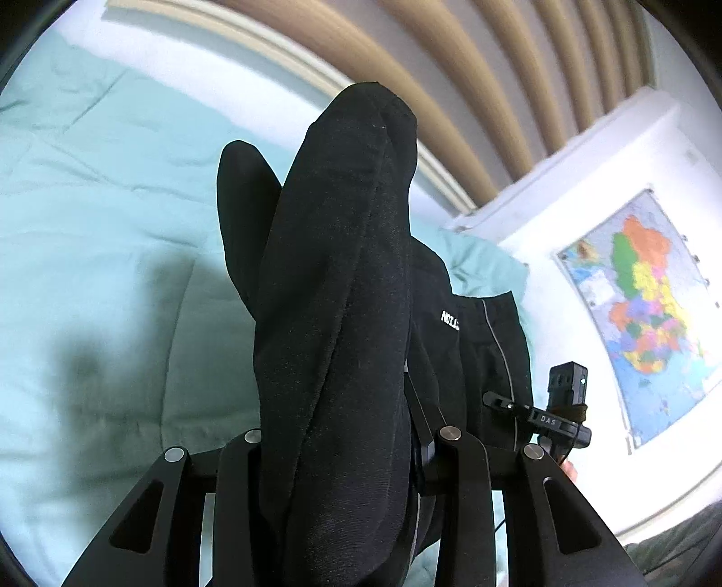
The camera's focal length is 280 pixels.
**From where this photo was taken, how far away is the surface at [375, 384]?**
0.070 metres

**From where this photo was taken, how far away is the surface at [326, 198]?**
0.088 metres

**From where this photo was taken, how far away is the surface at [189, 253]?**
0.336 metres

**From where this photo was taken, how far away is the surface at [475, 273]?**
0.902 metres

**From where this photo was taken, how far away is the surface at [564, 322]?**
0.870 metres

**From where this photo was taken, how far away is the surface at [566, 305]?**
0.875 metres

